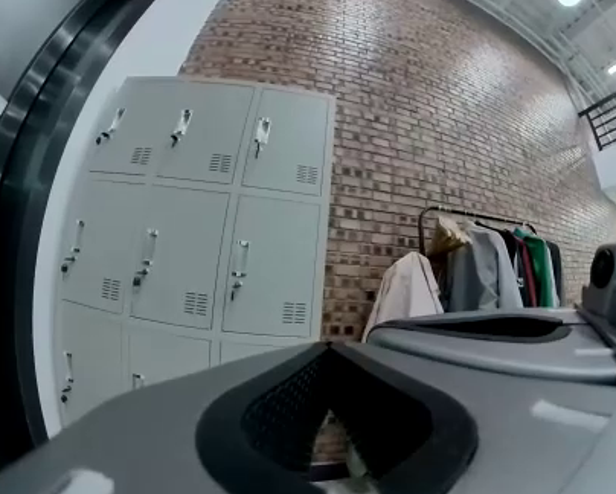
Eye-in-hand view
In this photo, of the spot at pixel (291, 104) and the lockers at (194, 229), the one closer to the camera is the lockers at (194, 229).
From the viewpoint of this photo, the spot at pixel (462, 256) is 100.4 cm away.
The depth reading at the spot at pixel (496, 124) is 153.4 cm.
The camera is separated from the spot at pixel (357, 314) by 112.7 cm.
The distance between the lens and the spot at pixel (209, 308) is 64.3 cm.
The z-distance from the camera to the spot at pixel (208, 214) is 68.1 cm.
